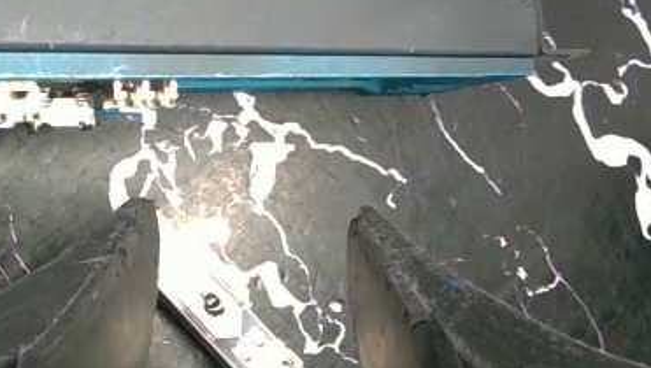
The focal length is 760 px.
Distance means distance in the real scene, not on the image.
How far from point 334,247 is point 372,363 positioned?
0.100 metres

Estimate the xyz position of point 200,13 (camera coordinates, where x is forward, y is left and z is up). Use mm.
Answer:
(152, 26, 35)

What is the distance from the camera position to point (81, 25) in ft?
0.457

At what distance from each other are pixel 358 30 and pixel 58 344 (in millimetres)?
114

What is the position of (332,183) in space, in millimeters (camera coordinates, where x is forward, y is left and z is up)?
(220, -2, 1)

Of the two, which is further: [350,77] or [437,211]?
[437,211]

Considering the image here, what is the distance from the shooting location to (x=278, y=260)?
8.27 inches

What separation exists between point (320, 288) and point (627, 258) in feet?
0.434

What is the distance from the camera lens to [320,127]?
219mm

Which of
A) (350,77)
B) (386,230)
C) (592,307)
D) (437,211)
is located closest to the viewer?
(386,230)

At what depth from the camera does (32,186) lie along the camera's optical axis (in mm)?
175

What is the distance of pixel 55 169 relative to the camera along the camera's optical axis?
178mm

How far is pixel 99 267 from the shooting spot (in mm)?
106

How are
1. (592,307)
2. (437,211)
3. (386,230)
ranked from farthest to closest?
1. (592,307)
2. (437,211)
3. (386,230)

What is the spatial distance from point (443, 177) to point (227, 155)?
7.5 centimetres

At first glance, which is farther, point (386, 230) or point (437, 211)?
point (437, 211)

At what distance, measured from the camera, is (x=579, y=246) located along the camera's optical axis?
0.275 metres

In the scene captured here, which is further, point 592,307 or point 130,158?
point 592,307

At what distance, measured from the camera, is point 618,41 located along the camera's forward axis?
11.45 inches

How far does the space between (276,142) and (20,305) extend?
0.411 ft

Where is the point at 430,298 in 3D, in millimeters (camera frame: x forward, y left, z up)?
(99, -13, -14)

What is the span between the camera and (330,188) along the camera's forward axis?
220mm

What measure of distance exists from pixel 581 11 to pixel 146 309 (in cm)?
21.0
